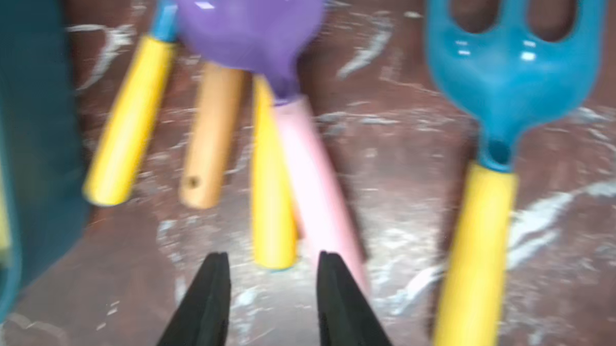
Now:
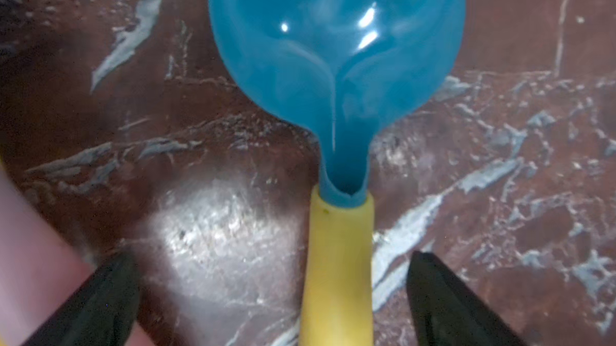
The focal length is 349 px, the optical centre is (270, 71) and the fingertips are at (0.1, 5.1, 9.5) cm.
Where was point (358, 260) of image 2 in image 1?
[503, 213]
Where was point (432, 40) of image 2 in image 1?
[569, 78]
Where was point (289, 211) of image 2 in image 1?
[449, 179]
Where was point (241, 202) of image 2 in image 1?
[416, 165]
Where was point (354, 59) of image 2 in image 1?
[512, 82]
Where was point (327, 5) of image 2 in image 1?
[496, 48]
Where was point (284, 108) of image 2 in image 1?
[461, 101]
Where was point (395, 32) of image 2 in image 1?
[542, 69]
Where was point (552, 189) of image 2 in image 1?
out of view
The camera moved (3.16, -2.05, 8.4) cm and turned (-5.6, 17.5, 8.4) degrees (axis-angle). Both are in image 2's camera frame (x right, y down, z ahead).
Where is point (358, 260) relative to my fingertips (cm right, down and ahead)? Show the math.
Match in image 1: (503, 213)
Lens distortion: small
With the camera's turn undone = (503, 213) rotated by (5.6, -17.5, -8.4) degrees = (380, 136)
Shift in y = 136 - 260 = -124 px
Pixels from centre = 136 - 71 = 65 px
Depth = (focal length × move down - pixels from centre × move ahead) / shift = (349 × (-2.05) - 65 × 8.4) / (-124) = (-715.45 - 546) / (-124) = -1261.45 / (-124) = 10.2 cm
Right of the camera ≈ 2.6 cm
Down from the camera ≈ 5.2 cm
Offset = (right, down, depth) - fingertips = (2.6, 5.2, 10.2) - (0.1, 5.1, 9.5) = (2.5, 0.1, 0.7) cm
Would closing now pinch that exact spot? maybe
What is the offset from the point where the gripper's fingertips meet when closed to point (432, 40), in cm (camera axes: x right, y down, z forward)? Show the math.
Match in image 1: (569, 78)
Lens distortion: small, but non-square pixels can throw off triangulation
Depth by eye ≈ 9.5 cm
Right of the camera = (x - centre x) × depth / focal length = (432 - 270) × 9.5 / 349 = 4.4 cm
Down from the camera = (y - centre y) × depth / focal length = (40 - 71) × 9.5 / 349 = -0.8 cm
Offset = (right, down, depth) - fingertips = (4.4, -0.8, 9.5) - (0.1, 5.1, 9.5) = (4.3, -5.9, 0.0) cm
Would closing now pinch that exact spot? no
